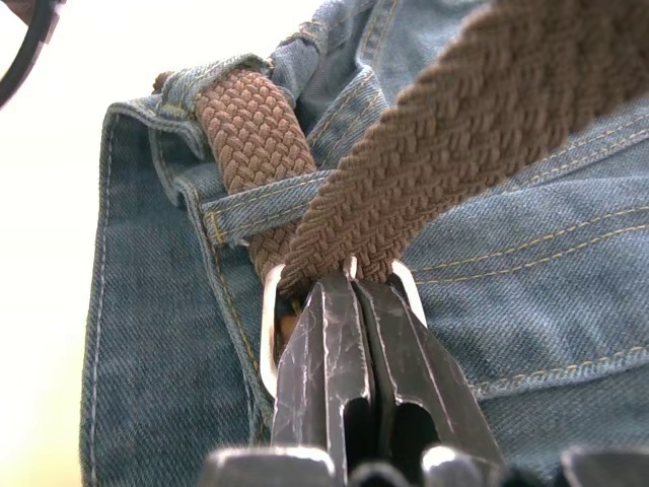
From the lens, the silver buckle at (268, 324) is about 3.6 in away.
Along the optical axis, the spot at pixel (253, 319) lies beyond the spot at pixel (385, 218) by 1.0 in.
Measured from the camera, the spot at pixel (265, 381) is 3.4 in away.
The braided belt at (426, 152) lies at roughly 2.7 in from the camera.
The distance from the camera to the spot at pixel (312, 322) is 2.8 in.
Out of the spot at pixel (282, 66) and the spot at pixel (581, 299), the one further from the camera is the spot at pixel (282, 66).
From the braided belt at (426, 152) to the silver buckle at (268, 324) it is 2.0 in.
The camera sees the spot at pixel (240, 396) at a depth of 3.8 in.
